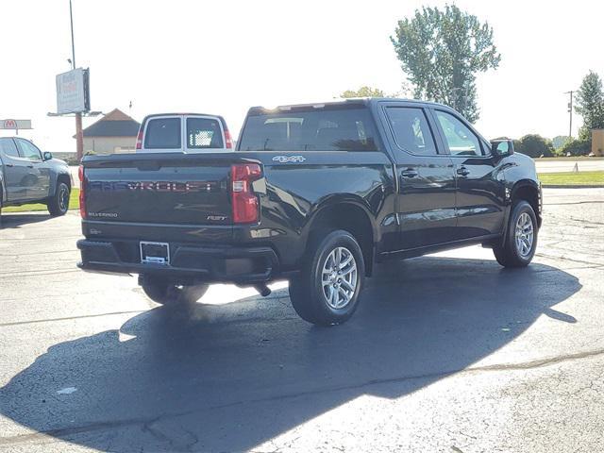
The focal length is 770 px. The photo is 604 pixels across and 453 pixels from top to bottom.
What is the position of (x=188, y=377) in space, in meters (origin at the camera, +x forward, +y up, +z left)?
(5.16, -1.01, 0.76)

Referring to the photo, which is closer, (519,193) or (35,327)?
(35,327)

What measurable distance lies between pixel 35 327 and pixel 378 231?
3.17 meters

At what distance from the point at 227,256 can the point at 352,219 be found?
174 centimetres

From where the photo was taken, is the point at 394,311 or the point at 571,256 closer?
the point at 394,311

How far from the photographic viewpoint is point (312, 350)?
586 centimetres

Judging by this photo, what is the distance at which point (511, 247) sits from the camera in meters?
9.35

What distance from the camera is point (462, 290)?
8.23 metres

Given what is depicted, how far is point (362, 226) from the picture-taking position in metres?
7.15

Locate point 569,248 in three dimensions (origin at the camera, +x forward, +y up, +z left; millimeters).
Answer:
(11172, -321, -3867)

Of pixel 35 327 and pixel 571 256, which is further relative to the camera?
pixel 571 256

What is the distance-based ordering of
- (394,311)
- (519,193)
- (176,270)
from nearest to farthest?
1. (176,270)
2. (394,311)
3. (519,193)

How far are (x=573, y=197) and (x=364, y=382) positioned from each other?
16.7m

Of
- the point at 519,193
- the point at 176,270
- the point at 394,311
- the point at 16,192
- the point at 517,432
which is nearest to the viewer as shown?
the point at 517,432

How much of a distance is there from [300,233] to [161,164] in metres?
1.23

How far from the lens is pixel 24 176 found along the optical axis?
17.0 meters

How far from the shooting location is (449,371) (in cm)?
522

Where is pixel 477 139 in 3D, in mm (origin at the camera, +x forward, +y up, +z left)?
(8938, 1009, -2024)

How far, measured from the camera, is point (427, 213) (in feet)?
25.5

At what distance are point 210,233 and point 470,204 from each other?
370 centimetres

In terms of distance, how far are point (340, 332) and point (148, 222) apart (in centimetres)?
182

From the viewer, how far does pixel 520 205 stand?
9531 millimetres

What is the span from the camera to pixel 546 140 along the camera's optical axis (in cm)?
6944
